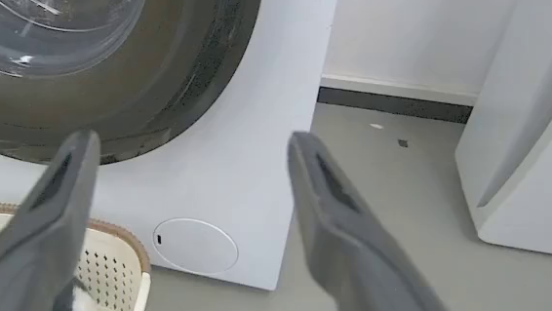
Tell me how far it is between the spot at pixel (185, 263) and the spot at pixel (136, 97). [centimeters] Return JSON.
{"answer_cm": 29.1}
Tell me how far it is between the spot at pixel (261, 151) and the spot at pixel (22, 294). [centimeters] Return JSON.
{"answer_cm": 44.5}
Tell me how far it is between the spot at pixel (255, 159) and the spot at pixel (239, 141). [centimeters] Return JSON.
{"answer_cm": 2.7}
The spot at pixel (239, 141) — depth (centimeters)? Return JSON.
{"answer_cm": 50.7}
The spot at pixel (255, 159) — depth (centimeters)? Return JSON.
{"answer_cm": 51.9}
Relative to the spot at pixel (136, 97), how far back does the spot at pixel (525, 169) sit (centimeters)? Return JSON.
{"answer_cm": 26.7}
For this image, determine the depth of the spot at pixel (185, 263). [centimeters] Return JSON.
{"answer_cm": 65.2}
